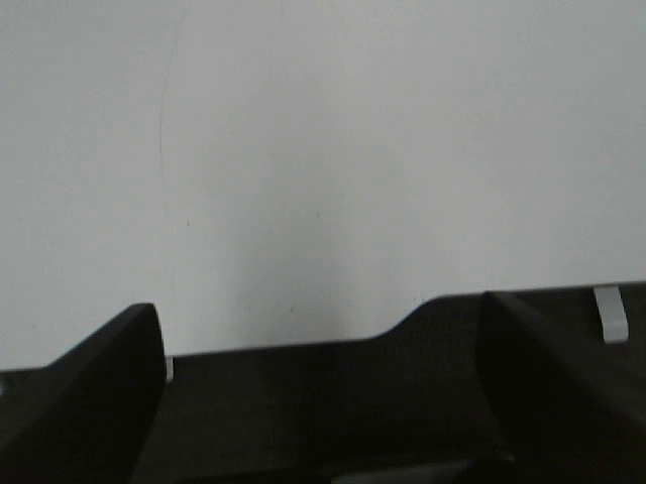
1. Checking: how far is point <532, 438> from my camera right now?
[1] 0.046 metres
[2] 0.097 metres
[2] 0.097 metres
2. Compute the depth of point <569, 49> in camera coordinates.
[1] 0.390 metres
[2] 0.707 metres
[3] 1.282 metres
[1] 0.390 metres
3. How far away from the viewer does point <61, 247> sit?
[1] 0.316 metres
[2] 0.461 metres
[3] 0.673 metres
[1] 0.316 metres
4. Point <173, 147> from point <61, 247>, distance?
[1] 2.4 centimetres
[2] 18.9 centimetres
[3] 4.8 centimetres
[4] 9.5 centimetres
[4] 9.5 centimetres
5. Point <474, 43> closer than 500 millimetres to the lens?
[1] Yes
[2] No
[1] Yes
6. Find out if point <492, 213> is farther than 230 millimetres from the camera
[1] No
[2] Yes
[2] Yes
